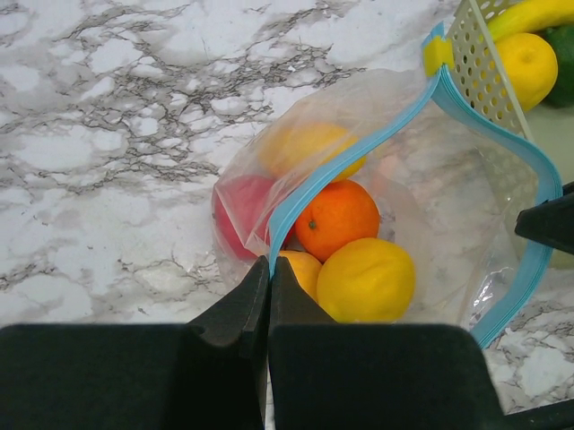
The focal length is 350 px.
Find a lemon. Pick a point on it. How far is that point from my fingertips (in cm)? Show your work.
Where the fingertips would meet: at (274, 263), depth ~ 14.9 cm
Lemon: at (365, 282), depth ~ 23.4 cm
Forward = object depth - fingertip depth = 23.4 - 14.9 = 8.5 cm
Right of the fingertips ~ 5.7 cm
Down from the fingertips ~ 2.3 cm
Total distance = sqrt(forward**2 + right**2 + down**2) = sqrt(8.5**2 + 5.7**2 + 2.3**2) = 10.5 cm
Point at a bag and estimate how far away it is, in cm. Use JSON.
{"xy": [423, 141], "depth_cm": 38.5}
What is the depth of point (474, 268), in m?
0.36
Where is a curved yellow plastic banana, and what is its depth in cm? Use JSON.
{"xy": [529, 15], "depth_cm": 34.2}
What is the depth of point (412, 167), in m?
0.38
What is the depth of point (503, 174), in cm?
35.3
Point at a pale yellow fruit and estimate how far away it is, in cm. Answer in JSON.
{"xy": [306, 266], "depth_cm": 27.8}
